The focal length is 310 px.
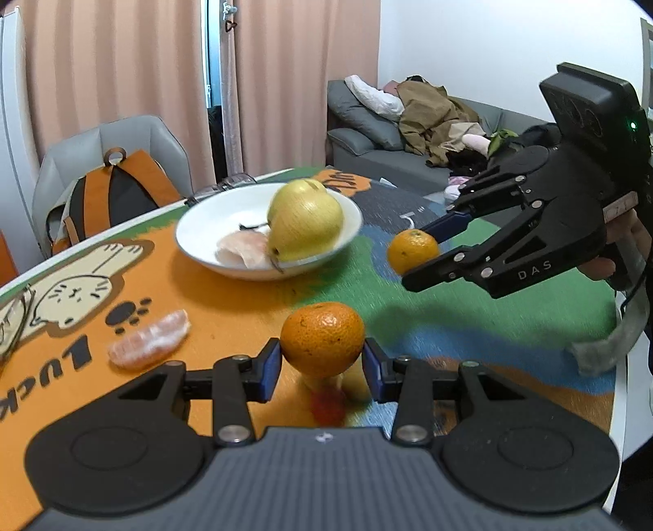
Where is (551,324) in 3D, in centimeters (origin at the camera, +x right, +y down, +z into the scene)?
(22.5, 5.1, 23.3)

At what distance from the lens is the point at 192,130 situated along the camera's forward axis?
132.8 cm

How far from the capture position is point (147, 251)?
337 mm

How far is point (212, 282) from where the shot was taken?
11.35 inches

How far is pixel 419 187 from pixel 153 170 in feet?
4.72

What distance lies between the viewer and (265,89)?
1.49 m

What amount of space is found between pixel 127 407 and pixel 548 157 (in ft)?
0.86

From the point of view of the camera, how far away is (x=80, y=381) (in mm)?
177

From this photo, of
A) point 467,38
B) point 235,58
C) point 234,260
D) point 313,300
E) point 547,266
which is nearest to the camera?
point 547,266

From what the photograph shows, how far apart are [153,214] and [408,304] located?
409 mm

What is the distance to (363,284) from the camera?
287 mm

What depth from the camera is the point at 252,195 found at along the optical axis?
0.39m

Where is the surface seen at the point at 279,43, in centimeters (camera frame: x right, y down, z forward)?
(-25.3, -132.7, 138.4)

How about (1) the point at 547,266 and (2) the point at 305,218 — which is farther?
(2) the point at 305,218

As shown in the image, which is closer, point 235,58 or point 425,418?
point 425,418

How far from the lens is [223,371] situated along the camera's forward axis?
3.71 inches

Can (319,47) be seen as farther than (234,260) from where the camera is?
Yes

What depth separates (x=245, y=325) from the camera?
24.2cm

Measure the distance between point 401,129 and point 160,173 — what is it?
1753 mm

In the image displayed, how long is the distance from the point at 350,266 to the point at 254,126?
5.114 feet

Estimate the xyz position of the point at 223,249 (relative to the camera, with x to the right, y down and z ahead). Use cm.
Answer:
(-10.3, -2.4, 30.0)

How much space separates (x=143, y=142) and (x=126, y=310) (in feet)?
2.09

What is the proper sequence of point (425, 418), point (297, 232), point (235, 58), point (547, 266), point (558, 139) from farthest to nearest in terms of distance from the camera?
point (235, 58) > point (558, 139) > point (297, 232) > point (547, 266) > point (425, 418)
